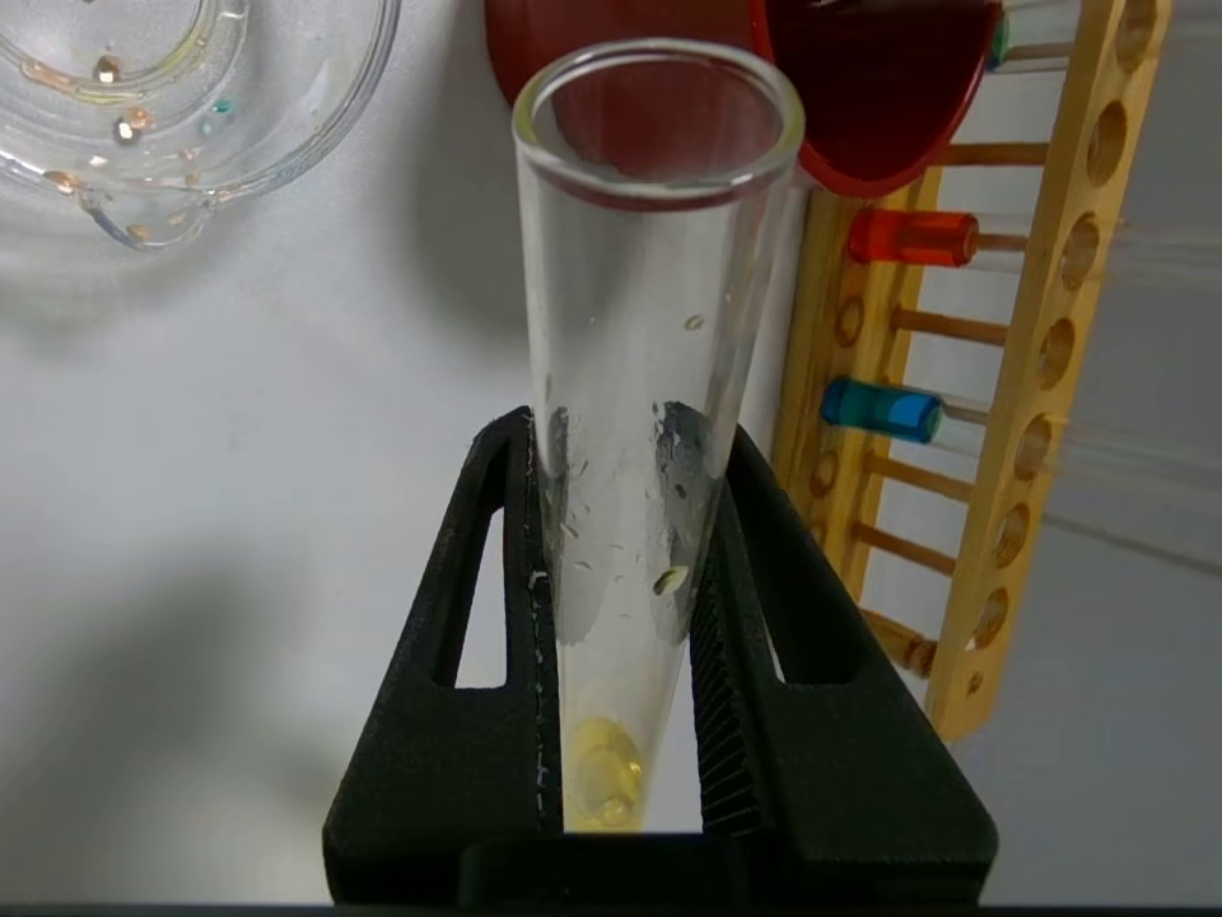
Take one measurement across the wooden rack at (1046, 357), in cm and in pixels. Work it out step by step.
Physical size ≈ 9.2 cm
Edges: (794, 303), (1077, 374)
Apparent size = sqrt((1077 - 794)^2 + (374 - 303)^2) = 292 px
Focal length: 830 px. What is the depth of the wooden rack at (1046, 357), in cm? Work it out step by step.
Depth = focal length * physical size / apparent size = 830 * 9.2 / 292 = 26.2 cm
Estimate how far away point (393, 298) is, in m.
0.21
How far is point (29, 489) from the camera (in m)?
0.17
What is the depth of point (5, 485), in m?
0.17
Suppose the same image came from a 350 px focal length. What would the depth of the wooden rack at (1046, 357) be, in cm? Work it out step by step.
Depth = focal length * physical size / apparent size = 350 * 9.2 / 292 = 11.0 cm
